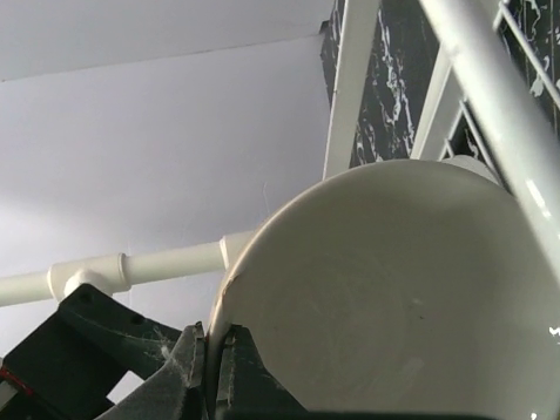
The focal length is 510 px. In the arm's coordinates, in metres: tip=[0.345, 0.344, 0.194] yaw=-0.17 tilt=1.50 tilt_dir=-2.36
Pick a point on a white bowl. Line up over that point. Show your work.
White bowl: pixel (391, 292)
Where the gripper would land: (547, 294)
Offset right in the picture: about -0.001 m
Offset up in the picture: about -0.017 m
Picture right, in the arm's axes = (cos(yaw), sin(yaw)) = (cos(-0.17), sin(-0.17)) = (0.986, -0.169)
Picture up, in the arm's axes = (-sin(yaw), cos(yaw)) = (0.169, 0.986)
Move = offset right * picture right + offset up * picture up = -0.001 * (0.986, -0.169) + (-0.017) * (0.169, 0.986) = (-0.004, -0.017) m
New position = tip + move = (0.345, 0.344) + (-0.004, -0.017) = (0.341, 0.327) m
Length of the move = sqrt((-0.004)^2 + (-0.017)^2) = 0.017 m
Already lined up (within 0.02 m)? 0.017 < 0.02, so yes
